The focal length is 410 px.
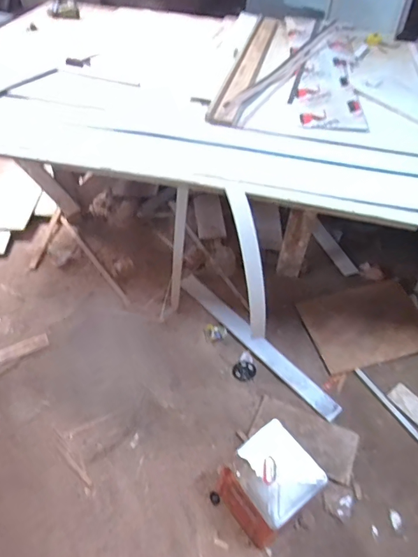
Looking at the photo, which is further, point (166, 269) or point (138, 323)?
point (166, 269)

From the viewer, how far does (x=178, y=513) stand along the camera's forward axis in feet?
4.75

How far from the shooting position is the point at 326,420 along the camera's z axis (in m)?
1.68

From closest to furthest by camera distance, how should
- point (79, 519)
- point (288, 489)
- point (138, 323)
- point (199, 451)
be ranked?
1. point (288, 489)
2. point (79, 519)
3. point (199, 451)
4. point (138, 323)

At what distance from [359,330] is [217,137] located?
43.19 inches

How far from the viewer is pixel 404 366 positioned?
6.098 feet

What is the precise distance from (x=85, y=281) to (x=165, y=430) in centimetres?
94.8

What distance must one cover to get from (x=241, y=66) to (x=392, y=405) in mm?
1722

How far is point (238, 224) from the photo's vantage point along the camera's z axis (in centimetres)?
130.1

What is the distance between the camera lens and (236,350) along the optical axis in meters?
1.94

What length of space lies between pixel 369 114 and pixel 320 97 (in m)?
0.24

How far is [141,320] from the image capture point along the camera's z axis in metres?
1.99

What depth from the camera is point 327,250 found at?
2298mm

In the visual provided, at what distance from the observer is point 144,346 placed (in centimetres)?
192.9

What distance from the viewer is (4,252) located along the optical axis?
92.92 inches

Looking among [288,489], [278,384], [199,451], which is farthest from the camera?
[278,384]

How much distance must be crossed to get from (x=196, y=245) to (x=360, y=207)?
1239mm

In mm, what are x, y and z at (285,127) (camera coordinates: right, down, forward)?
(316, -629, 1690)

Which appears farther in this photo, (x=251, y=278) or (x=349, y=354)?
(x=349, y=354)

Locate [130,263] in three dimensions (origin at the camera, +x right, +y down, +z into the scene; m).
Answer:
(-0.458, -0.087, 2.369)

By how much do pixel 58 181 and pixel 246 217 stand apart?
1480mm

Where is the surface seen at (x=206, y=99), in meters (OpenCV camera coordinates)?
(-0.012, -0.755, 1.720)

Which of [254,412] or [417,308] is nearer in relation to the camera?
[254,412]
